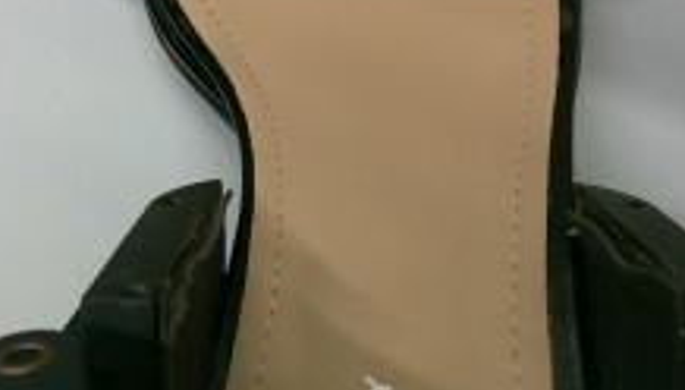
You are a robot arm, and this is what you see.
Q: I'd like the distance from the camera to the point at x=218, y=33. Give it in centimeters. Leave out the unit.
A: 10.3
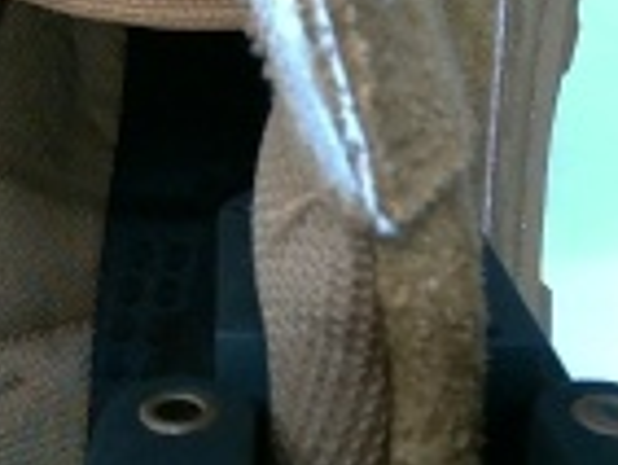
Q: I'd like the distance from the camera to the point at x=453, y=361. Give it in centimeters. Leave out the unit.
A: 7.3
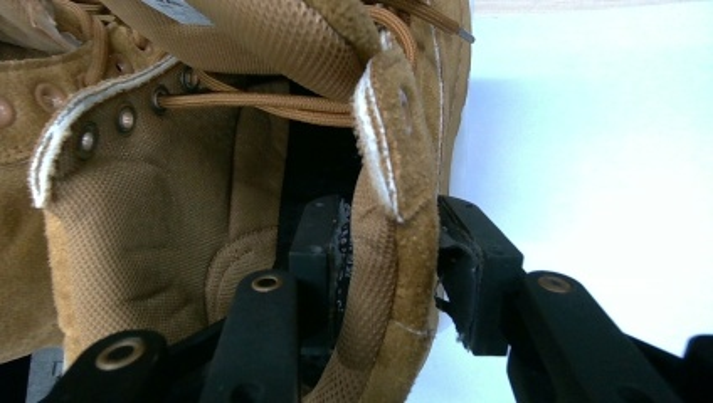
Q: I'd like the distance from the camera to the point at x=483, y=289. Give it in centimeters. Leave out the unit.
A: 7.4
